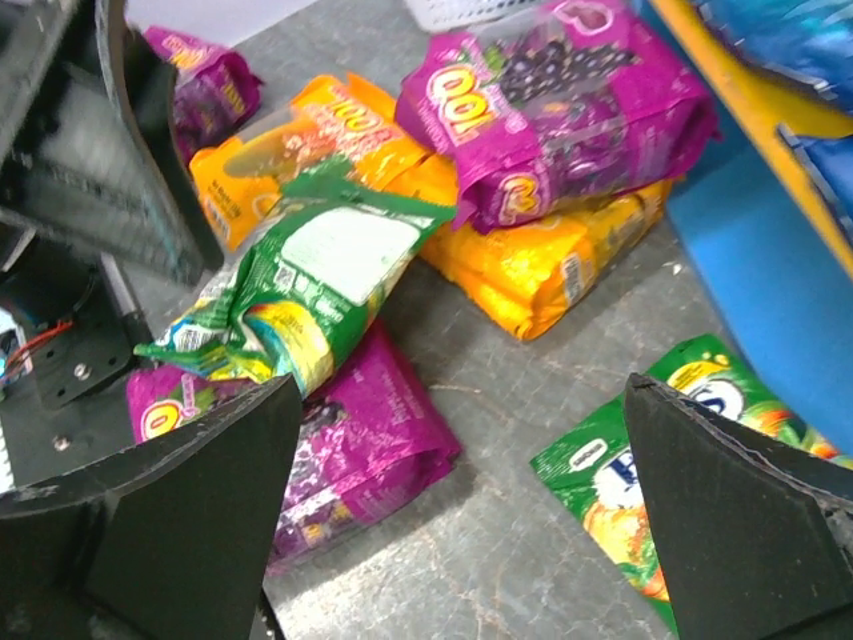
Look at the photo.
Is the tool tip closer to the purple candy bag at column 553, row 96 or the green candy bag at column 279, row 319?
The green candy bag
Moving forward 3 inches along where it's aimed, does the hand stay short of the orange bag at column 525, row 270?
Yes
Should the TCP slide left or right to align with the orange bag at column 525, row 270?
Right
